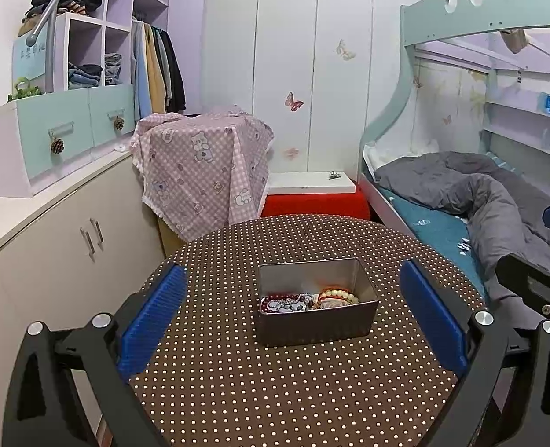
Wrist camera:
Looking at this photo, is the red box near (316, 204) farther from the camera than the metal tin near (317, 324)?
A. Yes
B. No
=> A
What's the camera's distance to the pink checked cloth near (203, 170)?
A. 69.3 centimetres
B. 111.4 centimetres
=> B
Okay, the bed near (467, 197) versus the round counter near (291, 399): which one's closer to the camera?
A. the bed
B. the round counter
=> B
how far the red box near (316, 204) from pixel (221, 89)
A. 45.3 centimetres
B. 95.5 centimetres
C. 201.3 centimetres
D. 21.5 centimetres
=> B
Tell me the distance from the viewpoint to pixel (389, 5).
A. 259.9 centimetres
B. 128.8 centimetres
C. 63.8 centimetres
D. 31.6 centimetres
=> B
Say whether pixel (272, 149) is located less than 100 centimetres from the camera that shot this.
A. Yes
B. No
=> B
